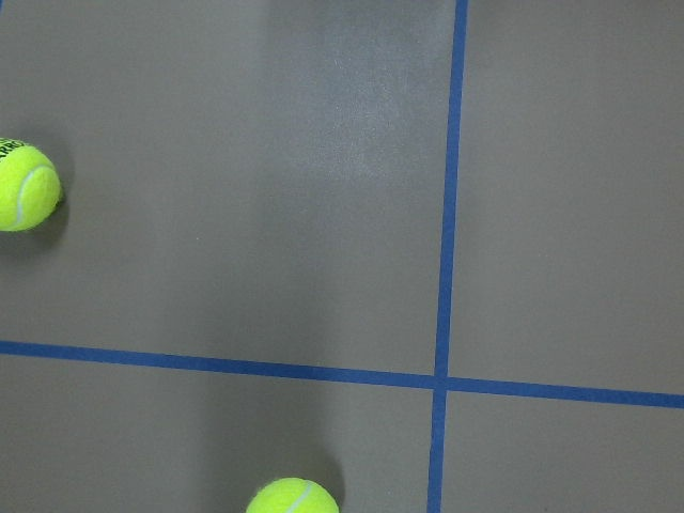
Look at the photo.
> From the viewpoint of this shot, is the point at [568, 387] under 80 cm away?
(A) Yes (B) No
(A)
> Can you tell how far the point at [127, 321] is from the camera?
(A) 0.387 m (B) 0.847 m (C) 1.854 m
(A)
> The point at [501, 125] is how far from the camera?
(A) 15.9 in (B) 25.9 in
(A)
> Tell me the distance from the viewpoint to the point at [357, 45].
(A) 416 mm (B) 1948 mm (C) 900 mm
(A)
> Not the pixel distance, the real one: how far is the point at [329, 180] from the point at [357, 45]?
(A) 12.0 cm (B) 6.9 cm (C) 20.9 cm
(A)
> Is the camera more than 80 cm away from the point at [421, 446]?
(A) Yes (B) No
(B)
